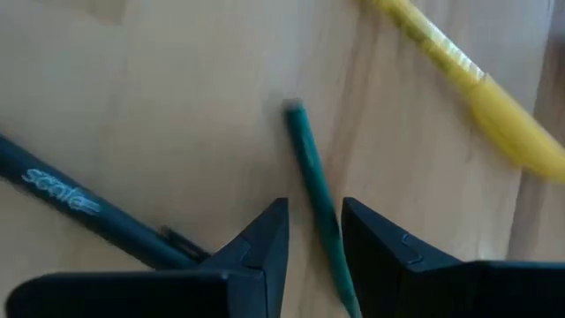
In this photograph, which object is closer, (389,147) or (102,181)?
(102,181)

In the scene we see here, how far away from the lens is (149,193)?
0.328 feet

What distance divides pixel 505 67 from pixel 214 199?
146 mm

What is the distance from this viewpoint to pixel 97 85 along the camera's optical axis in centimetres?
9.7

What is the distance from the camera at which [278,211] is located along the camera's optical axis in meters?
0.09

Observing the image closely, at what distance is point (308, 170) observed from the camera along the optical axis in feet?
0.35

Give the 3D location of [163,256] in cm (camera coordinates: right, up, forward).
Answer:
(-4.1, -3.2, 9.4)

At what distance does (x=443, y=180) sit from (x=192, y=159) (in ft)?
0.35

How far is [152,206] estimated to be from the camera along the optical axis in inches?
3.94

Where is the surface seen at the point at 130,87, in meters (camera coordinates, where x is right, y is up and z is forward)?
(-0.055, 0.025, 0.099)

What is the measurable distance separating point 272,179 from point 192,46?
0.06m

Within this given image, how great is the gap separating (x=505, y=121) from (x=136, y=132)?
0.482 feet

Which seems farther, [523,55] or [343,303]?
[523,55]

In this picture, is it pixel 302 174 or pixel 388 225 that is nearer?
pixel 388 225

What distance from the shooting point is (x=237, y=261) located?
6.1 cm

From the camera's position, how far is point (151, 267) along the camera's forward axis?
96mm

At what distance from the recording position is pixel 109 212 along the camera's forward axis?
9.1 centimetres
